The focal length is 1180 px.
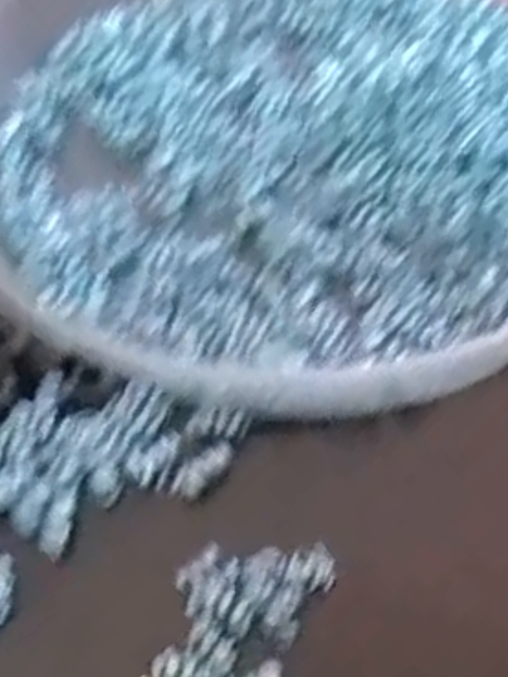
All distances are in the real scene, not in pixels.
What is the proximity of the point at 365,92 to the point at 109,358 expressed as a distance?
0.447ft

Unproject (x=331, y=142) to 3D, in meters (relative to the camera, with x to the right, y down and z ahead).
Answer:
(0.027, -0.065, 0.411)

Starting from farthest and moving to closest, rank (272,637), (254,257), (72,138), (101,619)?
1. (72,138)
2. (254,257)
3. (101,619)
4. (272,637)

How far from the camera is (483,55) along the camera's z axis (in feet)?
1.368

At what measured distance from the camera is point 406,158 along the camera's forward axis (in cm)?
40.3

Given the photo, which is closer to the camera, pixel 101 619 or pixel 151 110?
pixel 101 619

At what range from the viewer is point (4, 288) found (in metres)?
0.369

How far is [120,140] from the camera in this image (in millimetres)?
420

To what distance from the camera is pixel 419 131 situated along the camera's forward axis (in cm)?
40.7

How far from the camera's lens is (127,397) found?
351 millimetres

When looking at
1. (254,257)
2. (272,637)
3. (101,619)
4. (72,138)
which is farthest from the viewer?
(72,138)

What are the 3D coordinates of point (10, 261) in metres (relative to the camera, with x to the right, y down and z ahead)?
(-0.076, -0.023, 0.384)

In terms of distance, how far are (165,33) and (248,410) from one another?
168 millimetres

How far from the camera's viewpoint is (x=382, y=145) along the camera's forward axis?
407mm

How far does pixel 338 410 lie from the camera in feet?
1.148

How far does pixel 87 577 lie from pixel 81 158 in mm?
150

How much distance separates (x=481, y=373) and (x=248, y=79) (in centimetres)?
14.8

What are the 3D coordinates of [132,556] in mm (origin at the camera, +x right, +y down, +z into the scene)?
(-35, 64, 343)

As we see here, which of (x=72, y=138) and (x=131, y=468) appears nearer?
(x=131, y=468)

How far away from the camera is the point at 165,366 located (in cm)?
35.5

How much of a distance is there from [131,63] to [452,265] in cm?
14.4

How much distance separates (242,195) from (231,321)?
54 millimetres

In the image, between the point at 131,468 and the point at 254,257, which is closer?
the point at 131,468
